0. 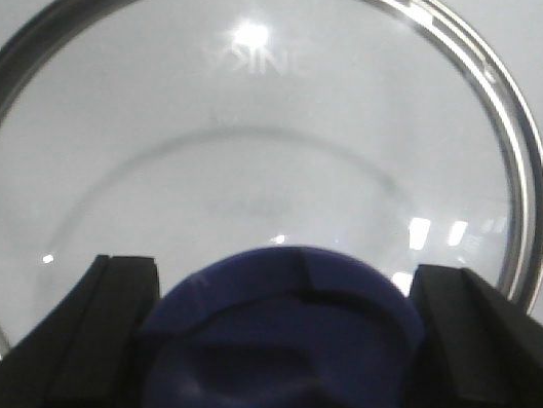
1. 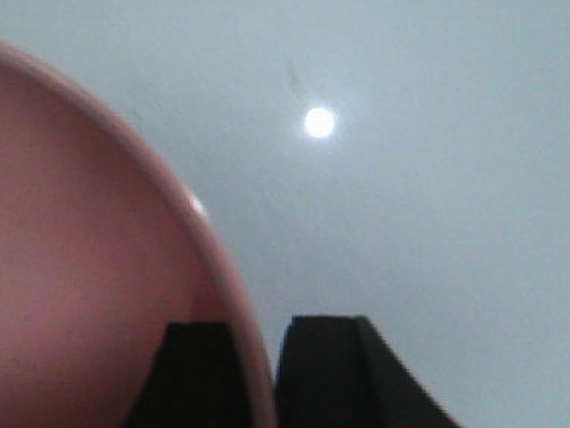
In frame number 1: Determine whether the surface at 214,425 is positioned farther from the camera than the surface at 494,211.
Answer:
No.
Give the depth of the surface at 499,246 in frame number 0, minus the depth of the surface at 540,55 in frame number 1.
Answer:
-5 inches.
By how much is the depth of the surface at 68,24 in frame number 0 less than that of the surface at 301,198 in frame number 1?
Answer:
7 inches.
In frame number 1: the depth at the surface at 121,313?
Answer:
Around 6 inches.
